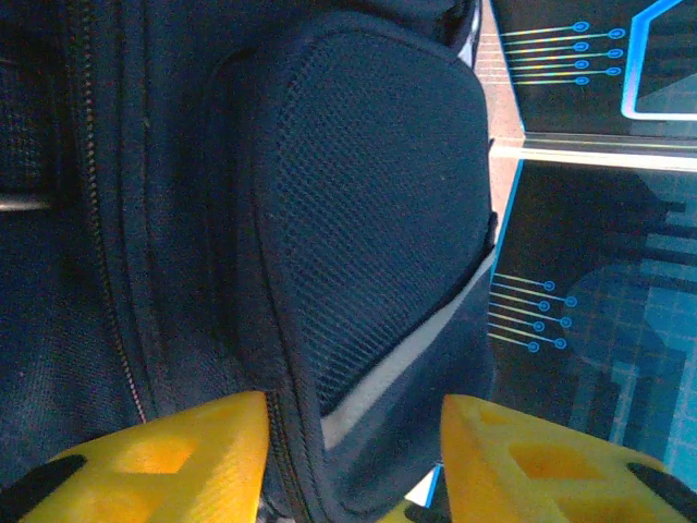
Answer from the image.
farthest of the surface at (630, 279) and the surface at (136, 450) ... surface at (630, 279)
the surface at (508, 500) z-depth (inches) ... 2.2
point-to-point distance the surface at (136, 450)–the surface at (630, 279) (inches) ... 31.4
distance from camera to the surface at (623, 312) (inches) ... 27.0
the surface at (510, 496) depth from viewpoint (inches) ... 2.2
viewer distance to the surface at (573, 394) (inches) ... 27.2
